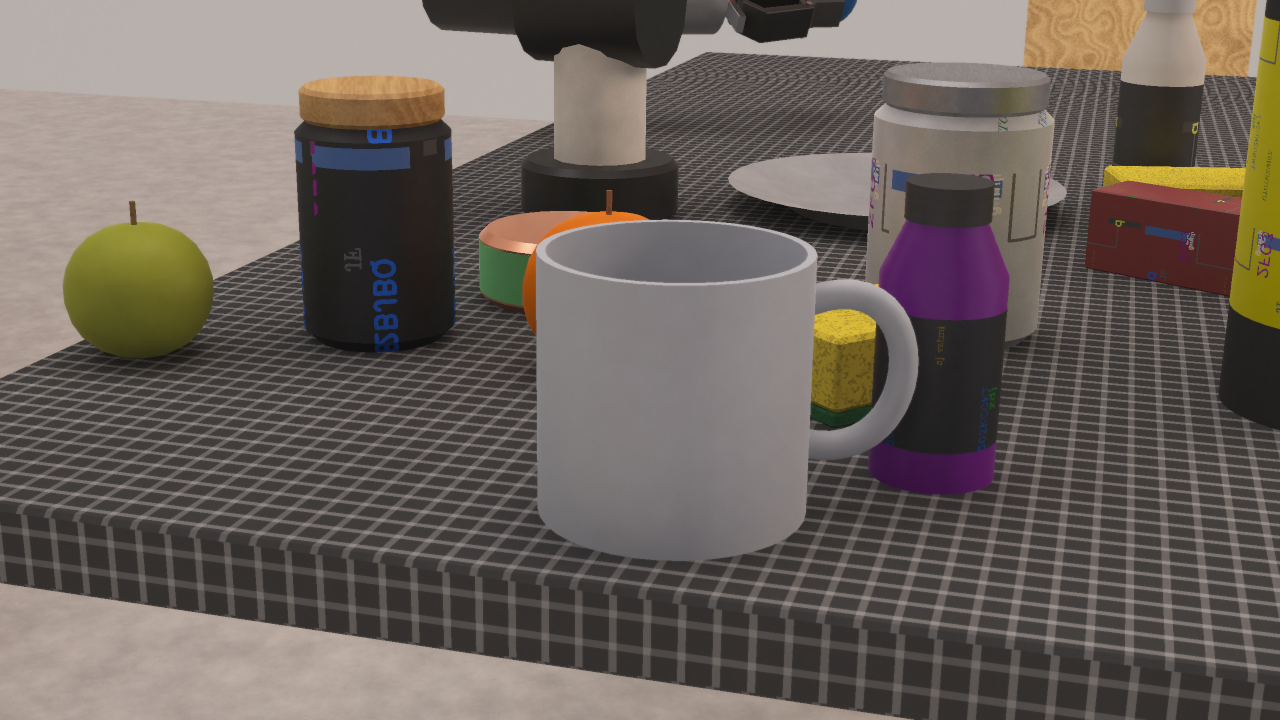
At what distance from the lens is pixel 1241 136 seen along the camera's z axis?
4.314 feet

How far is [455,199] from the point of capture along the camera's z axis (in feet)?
3.429

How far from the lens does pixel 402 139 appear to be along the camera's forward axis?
70.0 centimetres

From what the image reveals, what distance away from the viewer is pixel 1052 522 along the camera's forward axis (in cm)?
55.3

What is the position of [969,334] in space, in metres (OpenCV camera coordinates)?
(0.112, -0.009, 0.559)

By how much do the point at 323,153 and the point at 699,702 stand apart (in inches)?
48.48

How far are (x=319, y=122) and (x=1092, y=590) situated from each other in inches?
14.95

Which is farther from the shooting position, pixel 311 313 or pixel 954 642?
pixel 311 313

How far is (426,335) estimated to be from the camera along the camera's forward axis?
73.0cm

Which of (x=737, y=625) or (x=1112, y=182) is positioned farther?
(x=1112, y=182)

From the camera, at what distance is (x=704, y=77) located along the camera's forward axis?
1615 mm

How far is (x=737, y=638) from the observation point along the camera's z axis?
492 mm

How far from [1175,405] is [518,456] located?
0.272 m

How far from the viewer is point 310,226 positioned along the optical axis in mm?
716

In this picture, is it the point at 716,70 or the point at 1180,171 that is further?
the point at 716,70

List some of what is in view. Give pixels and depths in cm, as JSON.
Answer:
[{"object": "bottle", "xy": [1161, 89], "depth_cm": 98.8}]

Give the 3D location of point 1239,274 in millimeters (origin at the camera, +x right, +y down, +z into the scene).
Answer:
(239, -34, 657)

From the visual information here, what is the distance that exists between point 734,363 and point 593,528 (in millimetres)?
72
